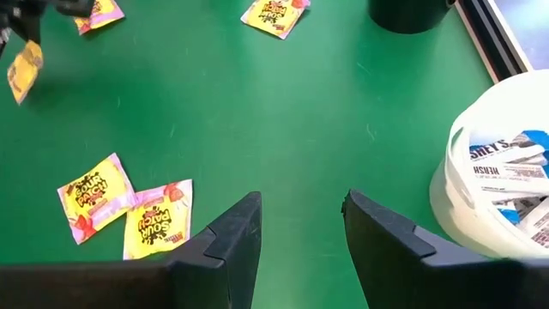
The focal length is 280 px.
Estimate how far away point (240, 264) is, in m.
0.067
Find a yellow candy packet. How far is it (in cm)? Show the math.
Location: (157, 232)
Endpoints: (157, 188), (157, 251)
Size in pixels = 251 - 188 = 63 px
True size ≈ 7.2 cm
Depth = focal length · true size / size in pixels = 280 · 7.2 / 63 = 32.0 cm
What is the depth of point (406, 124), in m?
0.332
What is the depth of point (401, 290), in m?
0.065
